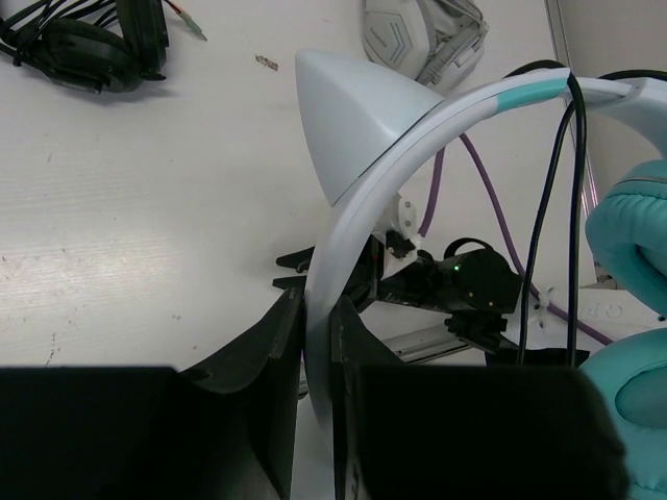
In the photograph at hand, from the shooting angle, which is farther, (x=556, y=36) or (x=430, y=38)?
(x=556, y=36)

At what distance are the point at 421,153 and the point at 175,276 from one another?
0.403m

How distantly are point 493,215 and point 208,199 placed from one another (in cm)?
43.7

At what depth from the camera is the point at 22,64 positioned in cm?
42.0

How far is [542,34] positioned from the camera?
73.9cm

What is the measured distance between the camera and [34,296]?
0.406 meters

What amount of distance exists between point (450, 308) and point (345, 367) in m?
0.350

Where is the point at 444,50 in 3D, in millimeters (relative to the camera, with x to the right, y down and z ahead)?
(144, -263, 526)

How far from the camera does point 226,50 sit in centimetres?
50.6

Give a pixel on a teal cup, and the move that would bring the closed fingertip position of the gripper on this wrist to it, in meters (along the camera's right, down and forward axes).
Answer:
[631, 240], offset (0.113, -0.022, -0.003)

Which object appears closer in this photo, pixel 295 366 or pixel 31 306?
pixel 295 366

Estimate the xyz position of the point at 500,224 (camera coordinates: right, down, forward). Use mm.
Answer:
(267, -47, 650)

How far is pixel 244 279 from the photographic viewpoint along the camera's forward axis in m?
0.490

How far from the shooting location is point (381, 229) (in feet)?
1.141

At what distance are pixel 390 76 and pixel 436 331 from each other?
1.680 feet

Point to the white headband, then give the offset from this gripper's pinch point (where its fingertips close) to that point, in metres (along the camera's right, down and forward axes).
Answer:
[417,135], offset (0.030, -0.050, -0.035)

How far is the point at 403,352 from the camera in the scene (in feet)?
1.864

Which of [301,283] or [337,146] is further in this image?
[301,283]

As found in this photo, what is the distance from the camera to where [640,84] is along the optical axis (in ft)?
0.422
